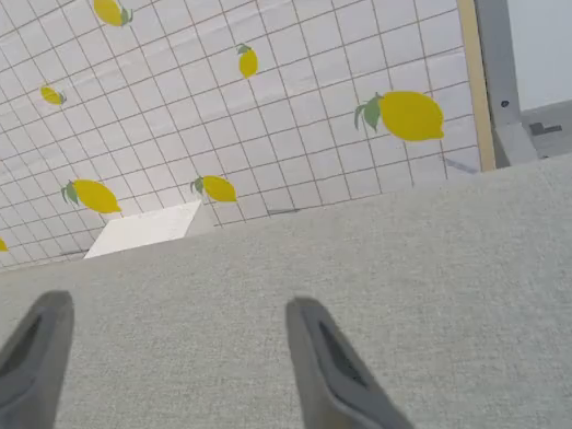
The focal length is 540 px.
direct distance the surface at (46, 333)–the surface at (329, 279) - 25.9 centimetres
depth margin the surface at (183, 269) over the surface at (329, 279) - 6.3 centimetres
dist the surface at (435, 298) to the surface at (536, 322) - 4.7 centimetres
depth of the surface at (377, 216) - 38.9 centimetres
